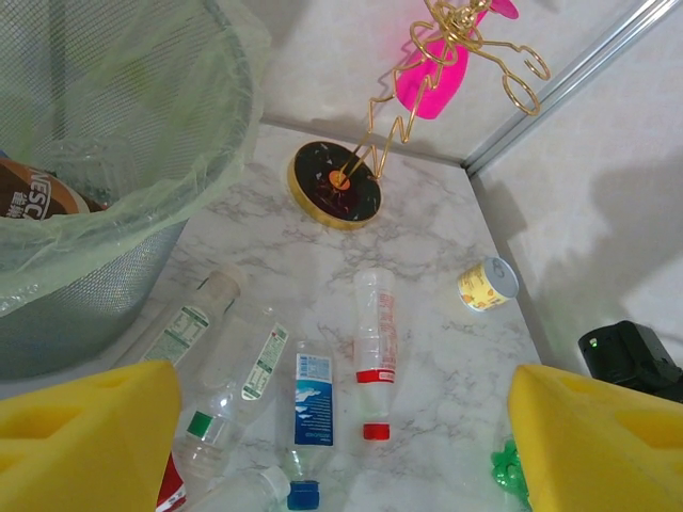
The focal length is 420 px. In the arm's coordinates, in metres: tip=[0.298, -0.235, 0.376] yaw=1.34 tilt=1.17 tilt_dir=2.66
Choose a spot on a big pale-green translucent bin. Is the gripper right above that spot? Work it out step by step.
Big pale-green translucent bin: at (203, 117)
Spot straight below the gripper: (137, 486)
Offset right in the picture ≈ -0.040 m (measured in the arm's xy plane; from this camera angle, the point appears right of the landing spot)
Offset up in the picture ≈ 0.215 m
Picture right, in the arm's axes = (cos(yaw), sin(yaw)) = (cos(1.34), sin(1.34)) = (0.229, 0.973)
Picture up, in the arm's axes = (-sin(yaw), cos(yaw)) = (-0.973, 0.229)
Move = offset right × picture right + offset up × picture up = -0.040 × (0.229, 0.973) + 0.215 × (-0.973, 0.229) = (-0.218, 0.010) m
New position = tip + move = (0.298, -0.235) + (-0.218, 0.010) = (0.080, -0.225) m
Distance to move = √((-0.218)² + 0.010²) = 0.218 m
Lined up (within 0.02 m)? 0.218 ≥ 0.02, so no
